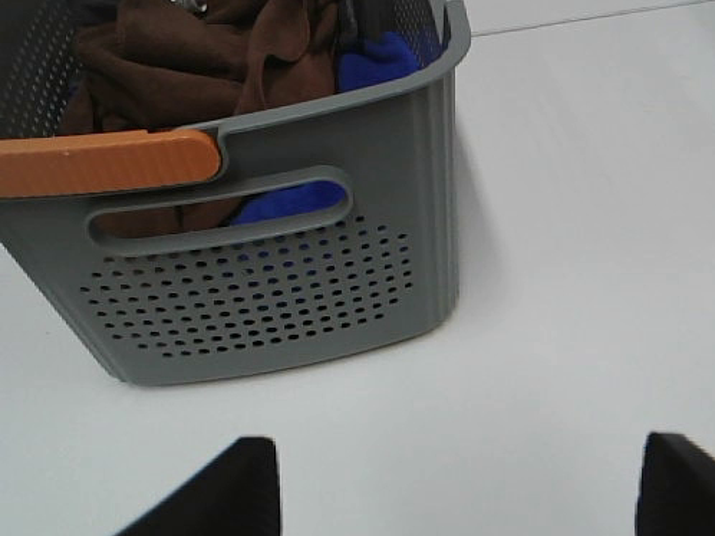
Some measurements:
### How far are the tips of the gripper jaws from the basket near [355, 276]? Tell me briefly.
Distance from the fingertips to the basket near [355, 276]: 27.8 centimeters.

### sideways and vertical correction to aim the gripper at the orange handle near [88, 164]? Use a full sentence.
To line the gripper up with the orange handle near [88, 164], it should move 14.7 centimeters to the left and 2.0 centimeters up.

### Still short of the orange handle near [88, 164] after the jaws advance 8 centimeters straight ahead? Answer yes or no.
Yes

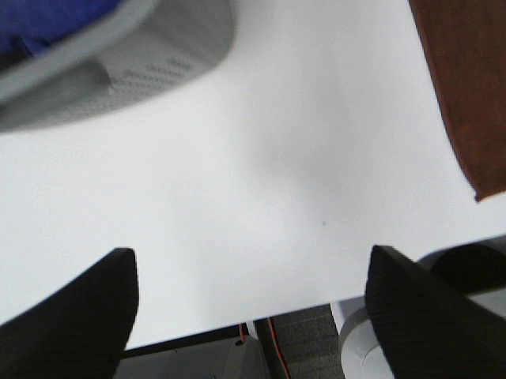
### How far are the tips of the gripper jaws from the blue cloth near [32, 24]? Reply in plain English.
Distance from the fingertips to the blue cloth near [32, 24]: 23.6 centimeters.

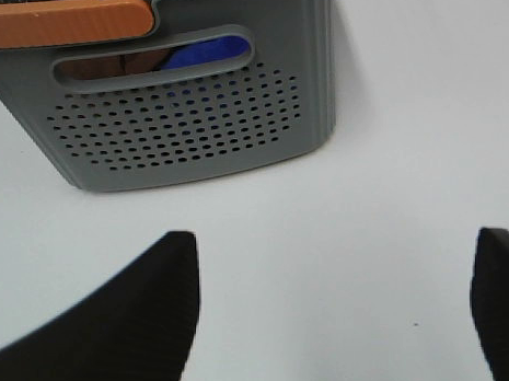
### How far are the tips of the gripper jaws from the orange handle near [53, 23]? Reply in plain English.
Distance from the fingertips to the orange handle near [53, 23]: 24.3 centimeters.

